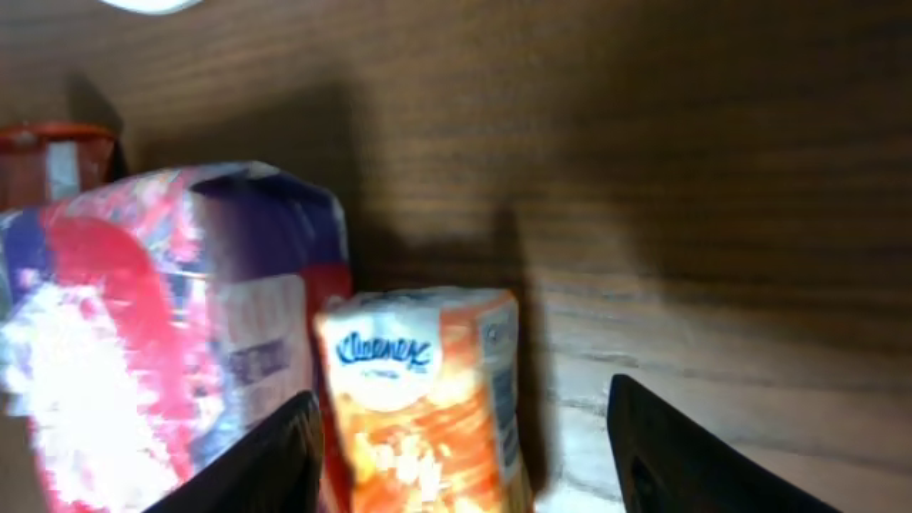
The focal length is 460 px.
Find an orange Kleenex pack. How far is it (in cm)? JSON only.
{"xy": [419, 413], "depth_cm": 11.5}
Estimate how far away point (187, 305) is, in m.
0.111
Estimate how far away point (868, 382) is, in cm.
10.2
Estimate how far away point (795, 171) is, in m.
0.102
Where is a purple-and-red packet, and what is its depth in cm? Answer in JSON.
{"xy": [156, 328], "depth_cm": 11.6}
